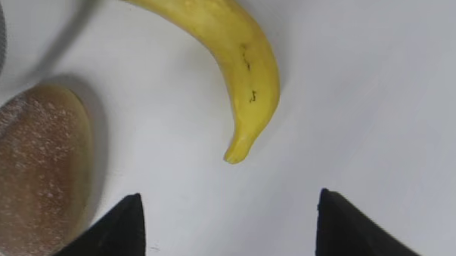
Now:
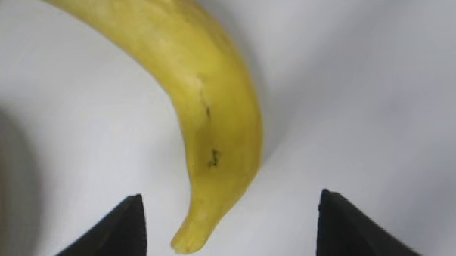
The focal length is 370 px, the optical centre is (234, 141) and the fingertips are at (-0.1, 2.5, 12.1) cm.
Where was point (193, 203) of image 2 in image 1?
[238, 128]
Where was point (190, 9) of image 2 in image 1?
[233, 3]
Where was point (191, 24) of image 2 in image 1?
[235, 12]
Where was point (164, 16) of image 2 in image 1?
[218, 9]
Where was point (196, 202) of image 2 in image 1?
[241, 126]
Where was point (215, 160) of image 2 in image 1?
[254, 97]
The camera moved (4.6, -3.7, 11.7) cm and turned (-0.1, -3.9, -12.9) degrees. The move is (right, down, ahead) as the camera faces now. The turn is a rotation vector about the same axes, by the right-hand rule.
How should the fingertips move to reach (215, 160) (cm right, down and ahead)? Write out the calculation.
In image 1: (254, 97)
Lens distortion: small
With the camera's turn undone = (254, 97) rotated by (0.1, 3.9, 12.9) degrees = (289, 104)
Parallax in x = 289 - 215 = 74 px
Pixels from centre = 289 - 234 = 55 px
Depth = (focal length * move right - pixels from centre * move ahead) / parallax = (370 * 4.6 - 55 * 11.7) / 74 = (1702 - 643.5) / 74 = 1058.5 / 74 = 14.3 cm
Right of the camera = (x - centre x) * depth / focal length = (215 - 234) * 14.3 / 370 = -0.7 cm
Down from the camera = (y - centre y) * depth / focal length = (160 - 141) * 14.3 / 370 = 0.7 cm
Offset = (right, down, depth) - fingertips = (-0.7, 0.7, 14.3) - (-0.1, 2.5, 12.1) = (-0.6, -1.8, 2.2) cm
Between the fingers? no
